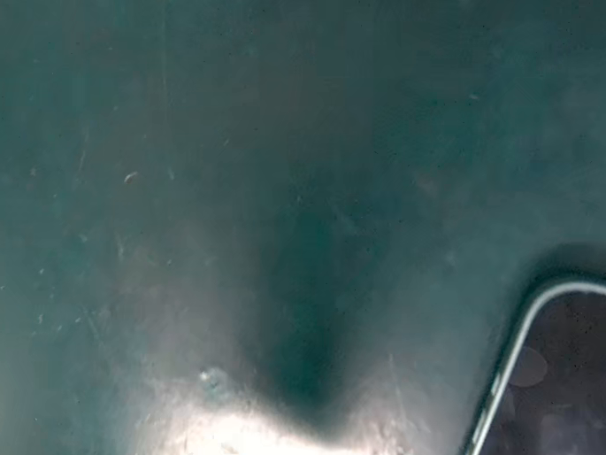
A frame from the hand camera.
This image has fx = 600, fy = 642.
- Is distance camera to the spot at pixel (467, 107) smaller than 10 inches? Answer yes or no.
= Yes
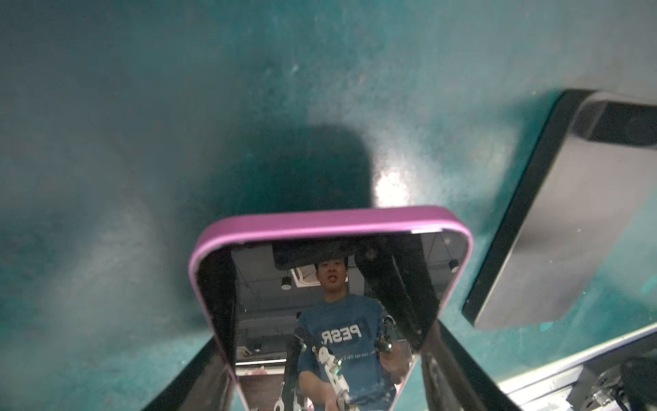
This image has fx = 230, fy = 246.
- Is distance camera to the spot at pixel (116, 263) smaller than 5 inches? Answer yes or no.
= Yes
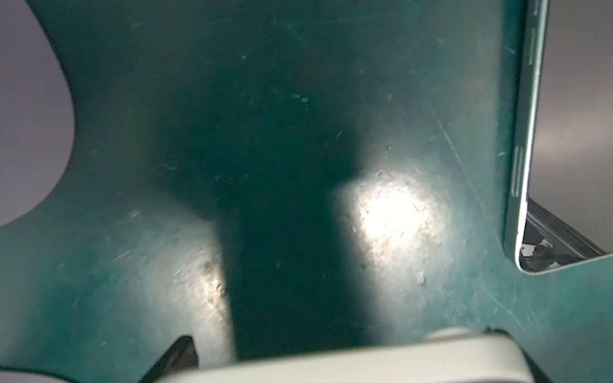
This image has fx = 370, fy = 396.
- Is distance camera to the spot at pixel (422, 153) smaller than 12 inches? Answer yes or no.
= Yes
